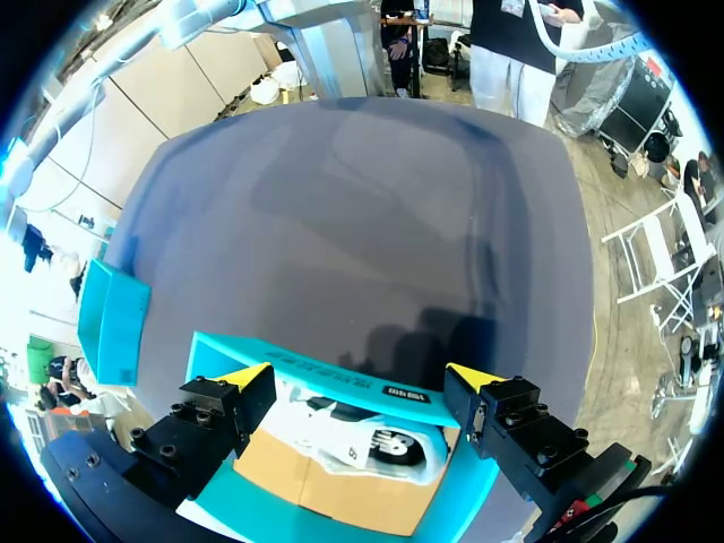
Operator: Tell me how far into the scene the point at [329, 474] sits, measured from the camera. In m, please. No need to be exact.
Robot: That's 0.28m.
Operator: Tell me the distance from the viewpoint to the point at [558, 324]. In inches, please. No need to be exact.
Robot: That's 11in.
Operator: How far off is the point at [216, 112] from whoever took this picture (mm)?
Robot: It's roughly 1870mm from the lens.
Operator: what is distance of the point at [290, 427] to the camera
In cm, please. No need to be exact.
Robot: The camera is 24cm from the point at [290, 427].
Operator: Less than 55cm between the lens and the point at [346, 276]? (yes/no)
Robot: Yes
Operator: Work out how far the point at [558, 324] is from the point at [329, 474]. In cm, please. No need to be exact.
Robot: Roughly 45cm.
